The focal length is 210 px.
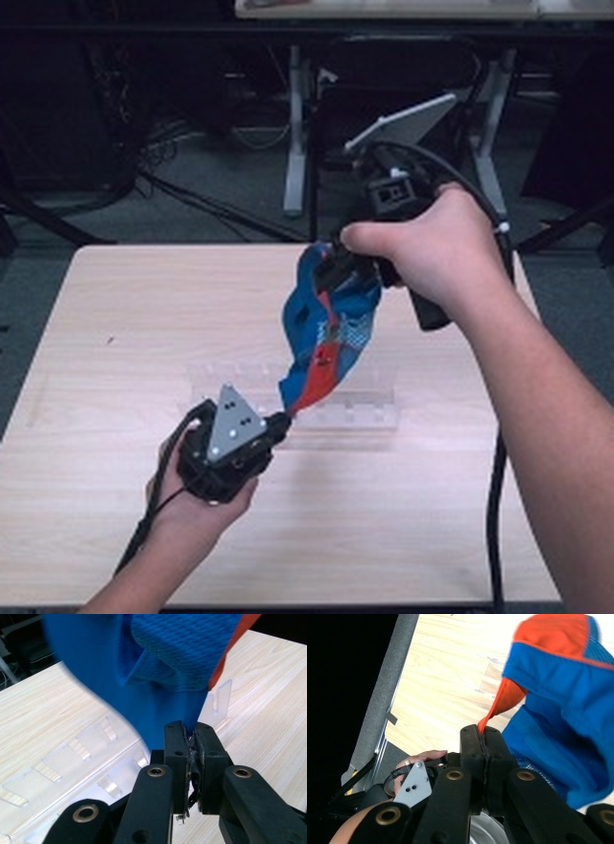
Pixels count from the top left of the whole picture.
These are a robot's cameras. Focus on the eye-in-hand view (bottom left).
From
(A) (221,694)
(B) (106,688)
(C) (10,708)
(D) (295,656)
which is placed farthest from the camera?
(C) (10,708)

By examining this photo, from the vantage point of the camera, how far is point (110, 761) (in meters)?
0.279

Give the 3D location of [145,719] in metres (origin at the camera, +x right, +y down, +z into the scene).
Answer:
(-0.006, -0.007, 0.170)

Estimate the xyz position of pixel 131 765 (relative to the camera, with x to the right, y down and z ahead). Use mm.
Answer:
(-21, 35, 204)

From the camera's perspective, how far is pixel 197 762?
88 millimetres

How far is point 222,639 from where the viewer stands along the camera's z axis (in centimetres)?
7.3

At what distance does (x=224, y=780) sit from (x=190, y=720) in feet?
0.145

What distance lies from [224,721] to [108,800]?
0.187 metres

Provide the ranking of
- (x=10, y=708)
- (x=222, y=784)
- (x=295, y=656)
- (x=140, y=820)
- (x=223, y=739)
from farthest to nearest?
(x=10, y=708)
(x=295, y=656)
(x=223, y=739)
(x=222, y=784)
(x=140, y=820)

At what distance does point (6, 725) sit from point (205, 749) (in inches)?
15.14

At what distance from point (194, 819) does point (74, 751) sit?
14.6 centimetres

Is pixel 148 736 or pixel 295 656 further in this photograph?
pixel 295 656

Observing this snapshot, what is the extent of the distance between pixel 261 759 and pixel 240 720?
0.066m

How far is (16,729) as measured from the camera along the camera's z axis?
1.168ft

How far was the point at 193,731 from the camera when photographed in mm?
113

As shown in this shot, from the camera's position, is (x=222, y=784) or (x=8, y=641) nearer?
(x=222, y=784)

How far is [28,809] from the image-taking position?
0.783ft

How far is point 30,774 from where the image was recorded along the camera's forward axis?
8.50 inches

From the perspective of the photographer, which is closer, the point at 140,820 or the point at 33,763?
the point at 140,820

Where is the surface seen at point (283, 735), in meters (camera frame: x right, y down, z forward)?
(0.170, 0.008, 0.265)

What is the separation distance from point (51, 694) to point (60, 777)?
21.8cm

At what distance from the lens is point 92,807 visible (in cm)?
6.2

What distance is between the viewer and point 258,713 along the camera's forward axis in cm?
29.8
